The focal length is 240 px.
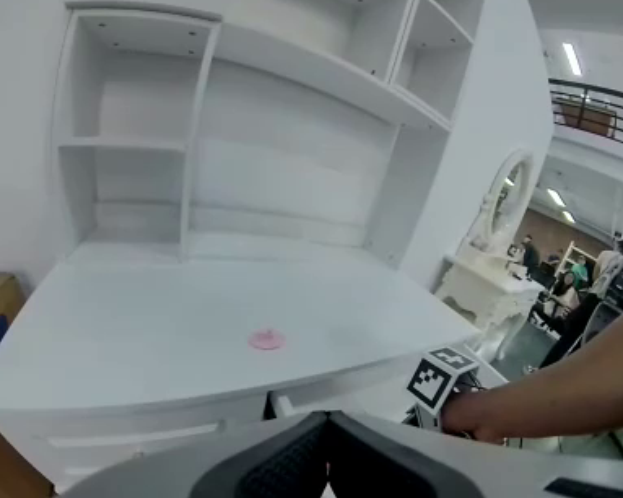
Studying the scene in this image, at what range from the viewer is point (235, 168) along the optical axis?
0.738 meters

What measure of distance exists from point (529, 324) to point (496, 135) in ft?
10.673

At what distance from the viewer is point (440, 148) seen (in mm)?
747

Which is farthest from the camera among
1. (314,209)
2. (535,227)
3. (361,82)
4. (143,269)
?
(535,227)

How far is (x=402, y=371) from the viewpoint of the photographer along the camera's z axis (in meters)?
0.541

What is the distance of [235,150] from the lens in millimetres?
718

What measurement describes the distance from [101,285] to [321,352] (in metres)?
0.422

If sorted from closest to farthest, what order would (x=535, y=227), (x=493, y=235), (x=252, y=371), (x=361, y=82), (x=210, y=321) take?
(x=252, y=371)
(x=210, y=321)
(x=361, y=82)
(x=493, y=235)
(x=535, y=227)

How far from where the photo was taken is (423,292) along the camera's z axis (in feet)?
2.430

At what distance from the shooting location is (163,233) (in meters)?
0.659

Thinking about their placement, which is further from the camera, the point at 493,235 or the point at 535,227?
the point at 535,227

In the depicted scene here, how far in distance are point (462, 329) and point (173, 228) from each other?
2.872 ft

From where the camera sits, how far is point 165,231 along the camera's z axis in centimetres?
66.8

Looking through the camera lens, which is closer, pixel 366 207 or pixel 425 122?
pixel 425 122

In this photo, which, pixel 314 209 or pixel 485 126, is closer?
pixel 314 209

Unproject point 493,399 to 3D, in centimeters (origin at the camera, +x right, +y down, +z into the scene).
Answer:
(21.7, 17.0, 21.3)

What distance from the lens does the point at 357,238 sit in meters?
1.019

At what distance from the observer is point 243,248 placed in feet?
2.262

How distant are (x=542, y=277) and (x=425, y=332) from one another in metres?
4.942

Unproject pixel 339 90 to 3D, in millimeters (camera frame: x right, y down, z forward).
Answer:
(77, -479, 694)

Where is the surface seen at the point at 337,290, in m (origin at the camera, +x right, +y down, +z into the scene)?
(0.064, 0.101, 0.595)

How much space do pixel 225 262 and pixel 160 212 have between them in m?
0.289

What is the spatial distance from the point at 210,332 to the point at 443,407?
1.151 ft
